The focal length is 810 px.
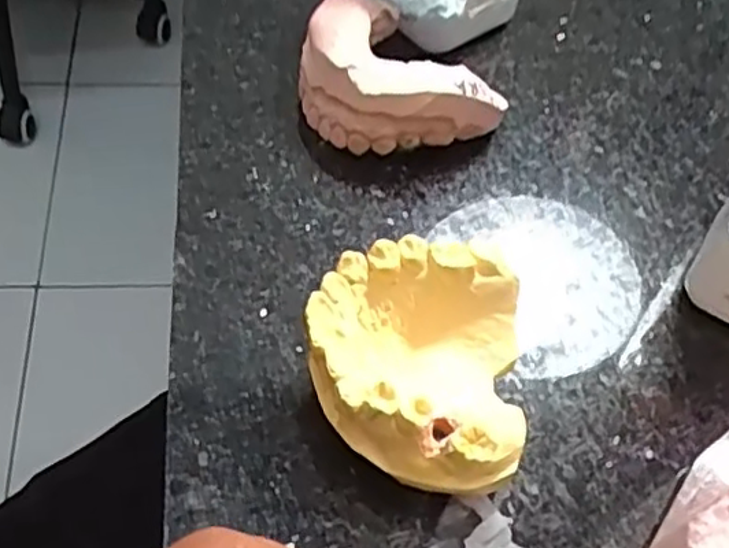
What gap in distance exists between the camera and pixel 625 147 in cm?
26.1

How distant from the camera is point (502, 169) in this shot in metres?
0.25

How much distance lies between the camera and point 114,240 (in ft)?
3.88

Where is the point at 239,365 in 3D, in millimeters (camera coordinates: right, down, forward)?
(-32, 23, 204)

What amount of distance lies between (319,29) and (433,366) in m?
0.11

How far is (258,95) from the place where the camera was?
0.859ft

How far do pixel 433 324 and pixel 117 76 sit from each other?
143.0cm

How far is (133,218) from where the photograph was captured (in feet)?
3.78

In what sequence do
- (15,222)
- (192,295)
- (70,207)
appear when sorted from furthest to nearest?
1. (15,222)
2. (70,207)
3. (192,295)

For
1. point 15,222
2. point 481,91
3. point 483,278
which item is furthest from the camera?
point 15,222

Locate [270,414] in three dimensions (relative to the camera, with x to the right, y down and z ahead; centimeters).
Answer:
(-2.3, 3.5, 19.7)

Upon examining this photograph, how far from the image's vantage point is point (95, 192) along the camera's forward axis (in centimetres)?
123.2

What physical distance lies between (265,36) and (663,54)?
0.13 meters

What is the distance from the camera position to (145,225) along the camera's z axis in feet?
3.76

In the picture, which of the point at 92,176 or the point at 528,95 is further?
the point at 92,176

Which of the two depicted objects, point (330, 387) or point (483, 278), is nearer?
point (330, 387)

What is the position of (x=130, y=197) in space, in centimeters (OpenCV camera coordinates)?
(-33.5, -10.8, 115.5)

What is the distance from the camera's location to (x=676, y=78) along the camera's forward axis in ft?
0.92

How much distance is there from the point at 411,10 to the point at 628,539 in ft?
0.57

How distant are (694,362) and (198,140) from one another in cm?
15.4

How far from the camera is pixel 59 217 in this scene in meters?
1.24

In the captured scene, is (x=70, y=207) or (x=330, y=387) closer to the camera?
(x=330, y=387)

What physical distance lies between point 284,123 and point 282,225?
0.04 metres
